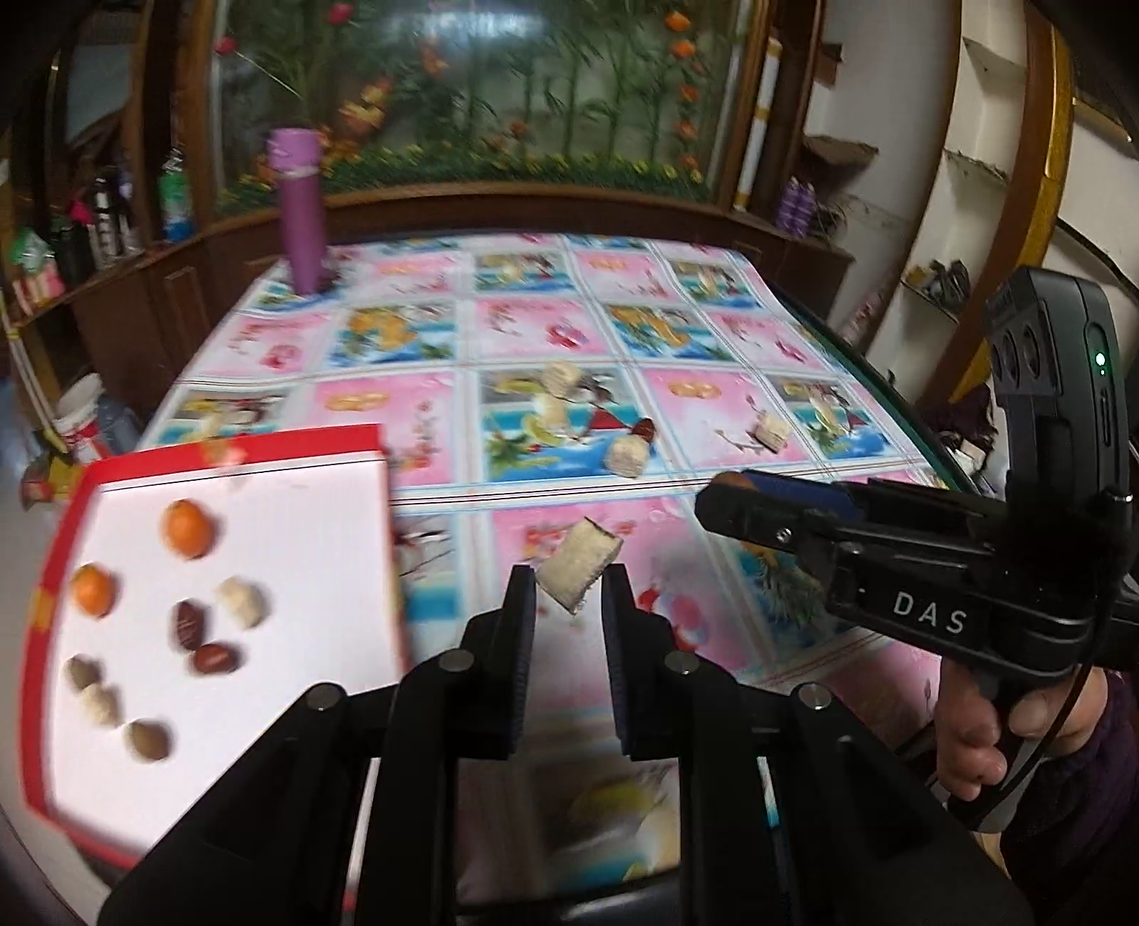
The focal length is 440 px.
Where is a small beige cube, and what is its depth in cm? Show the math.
Pixel: (579, 560)
Edges: (552, 597), (602, 528)
Size in pixels = sqrt((602 - 552)^2 + (597 - 528)^2) = 85 px
True size ≈ 2.4 cm
Distance from the camera = focal length * true size / size in pixels = 440 * 2.4 / 85 = 12.4 cm
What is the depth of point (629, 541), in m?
0.26
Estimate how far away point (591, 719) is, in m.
0.18
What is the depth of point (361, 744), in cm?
6.2
